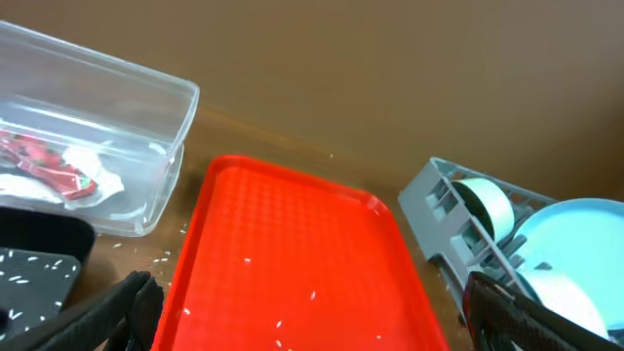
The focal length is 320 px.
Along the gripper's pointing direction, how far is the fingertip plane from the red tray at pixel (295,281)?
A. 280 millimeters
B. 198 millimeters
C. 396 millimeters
B
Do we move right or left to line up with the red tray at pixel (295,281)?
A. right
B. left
B
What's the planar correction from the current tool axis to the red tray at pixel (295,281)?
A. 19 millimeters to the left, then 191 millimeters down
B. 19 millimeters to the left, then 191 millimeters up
A
